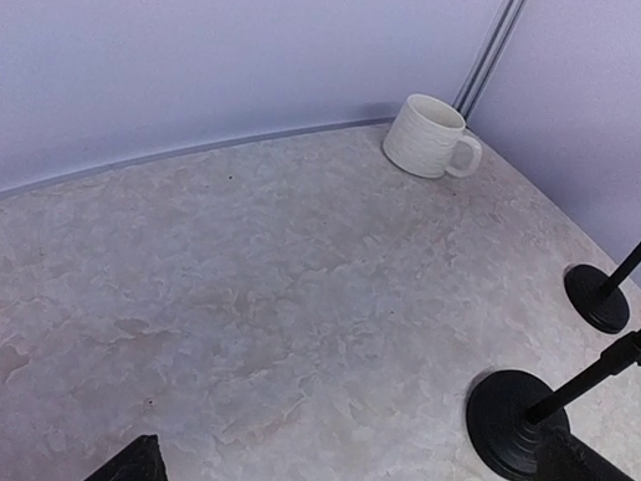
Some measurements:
Query: Could you work out the distance between point (399, 280) and point (618, 0)?
a) 0.158 meters
b) 0.247 meters
c) 0.389 meters
d) 0.610 meters
Result: d
Query: 0.2 meters: is point (188, 170) farther than that from the camera?
a) No
b) Yes
Result: b
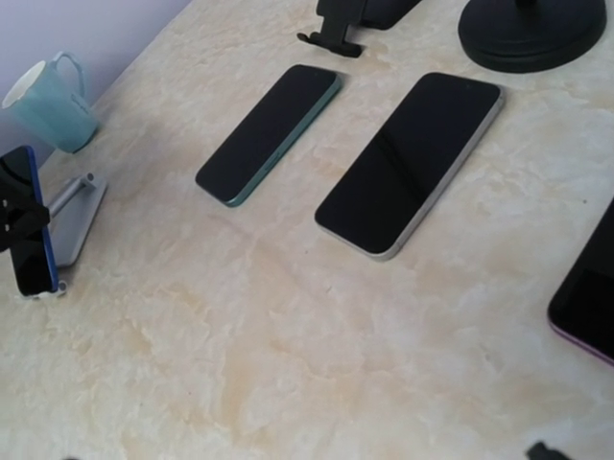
Query: Could you work out the distance between point (391, 313) and point (13, 154)?
a) 0.575 meters
b) 1.234 meters
c) 0.393 meters
d) 0.843 meters
Result: c
Query: 0.1 meters: is point (571, 222) farther than that from the camera?
a) No
b) Yes
Result: b
